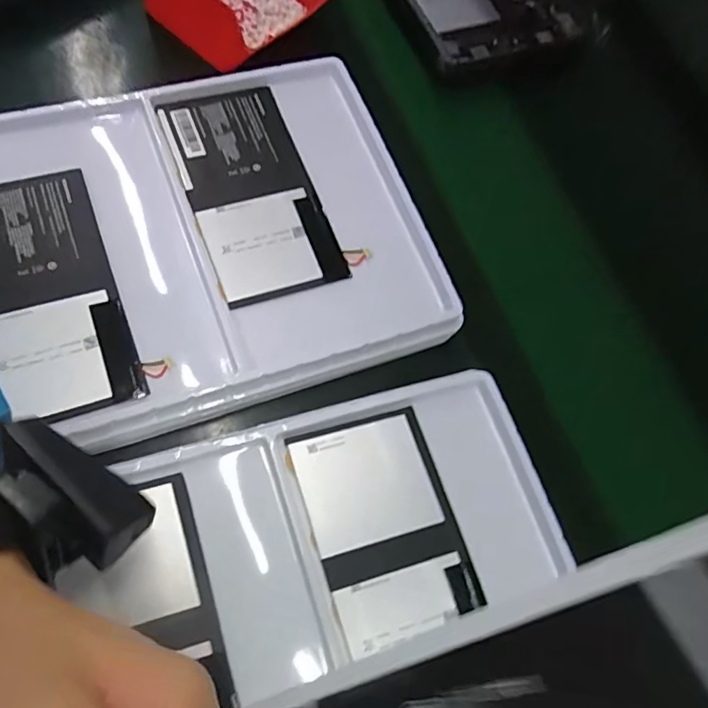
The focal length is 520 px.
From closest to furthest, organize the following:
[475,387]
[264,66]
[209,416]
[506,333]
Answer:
[209,416] < [475,387] < [264,66] < [506,333]

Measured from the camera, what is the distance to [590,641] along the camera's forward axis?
0.091 meters

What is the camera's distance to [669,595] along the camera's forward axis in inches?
3.46

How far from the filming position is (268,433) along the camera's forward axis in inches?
12.65

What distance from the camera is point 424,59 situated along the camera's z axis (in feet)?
1.643

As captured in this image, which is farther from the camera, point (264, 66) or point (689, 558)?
point (264, 66)

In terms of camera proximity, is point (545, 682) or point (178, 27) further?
point (178, 27)

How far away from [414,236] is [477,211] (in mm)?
228

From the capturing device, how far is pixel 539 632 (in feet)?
0.310

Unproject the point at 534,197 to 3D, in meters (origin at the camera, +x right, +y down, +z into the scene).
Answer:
(0.184, -0.162, 0.614)

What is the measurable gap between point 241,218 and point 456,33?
0.989 ft

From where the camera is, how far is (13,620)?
0.502 ft

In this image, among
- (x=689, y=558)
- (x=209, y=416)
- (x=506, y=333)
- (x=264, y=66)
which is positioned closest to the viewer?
(x=689, y=558)

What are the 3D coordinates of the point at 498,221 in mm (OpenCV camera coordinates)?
(148, -139, 613)

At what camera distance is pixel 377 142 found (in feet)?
1.372

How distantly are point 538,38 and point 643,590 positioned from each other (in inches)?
22.40

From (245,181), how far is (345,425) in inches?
7.61

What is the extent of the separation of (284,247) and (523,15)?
14.47 inches

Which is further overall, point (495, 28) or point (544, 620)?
point (495, 28)

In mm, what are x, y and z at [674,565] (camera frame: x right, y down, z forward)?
(49, 34, 88)

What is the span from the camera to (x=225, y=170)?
38.9cm

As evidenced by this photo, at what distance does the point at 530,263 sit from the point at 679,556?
0.567 m

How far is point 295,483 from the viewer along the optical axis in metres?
0.324
